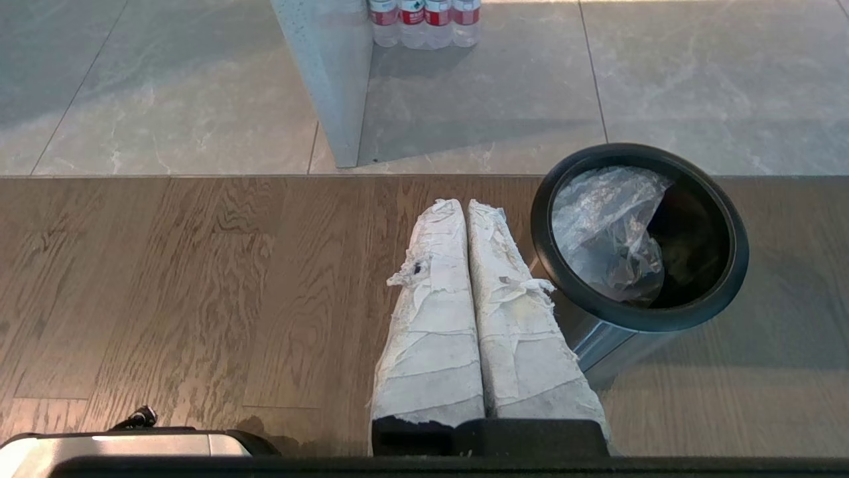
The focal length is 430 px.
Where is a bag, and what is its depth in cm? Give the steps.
Pixel: (610, 233)
Opposite edges: (551, 226), (650, 237)
Size in pixels = √((650 - 551)² + (237 - 226)²) = 100 px
Real size ≈ 10.5 cm
Depth = focal length · real size / size in pixels = 430 · 10.5 / 100 = 45.1 cm
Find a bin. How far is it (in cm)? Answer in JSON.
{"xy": [637, 320], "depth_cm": 40.6}
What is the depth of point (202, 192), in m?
0.880
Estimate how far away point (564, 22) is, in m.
1.078
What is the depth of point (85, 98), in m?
1.024
